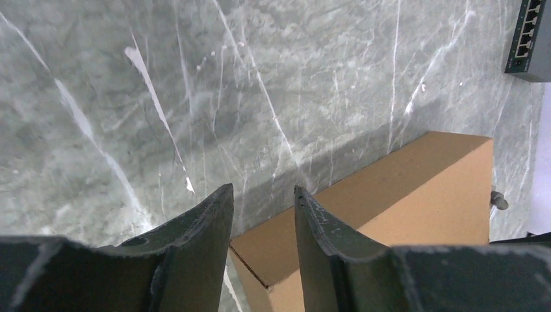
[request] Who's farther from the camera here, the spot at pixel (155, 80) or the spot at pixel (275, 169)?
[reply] the spot at pixel (275, 169)
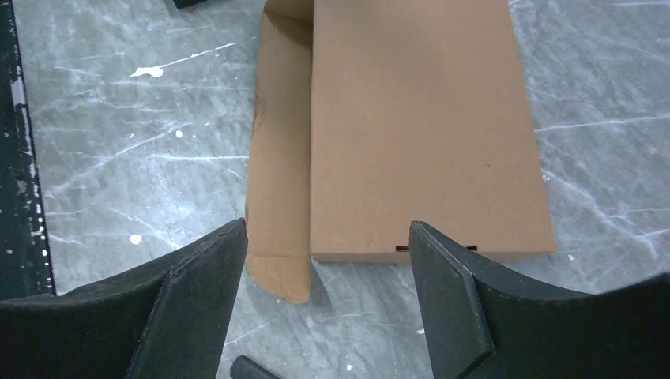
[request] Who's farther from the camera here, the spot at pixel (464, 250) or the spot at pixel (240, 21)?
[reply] the spot at pixel (240, 21)
